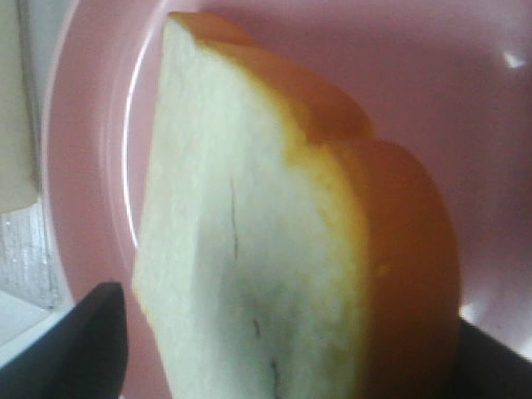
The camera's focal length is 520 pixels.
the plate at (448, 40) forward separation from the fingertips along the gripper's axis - 0.031 metres.
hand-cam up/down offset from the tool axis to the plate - Up: 0.057 metres.
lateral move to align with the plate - Right: 0.052 metres.
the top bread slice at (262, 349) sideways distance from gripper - Right: 0.003 metres.
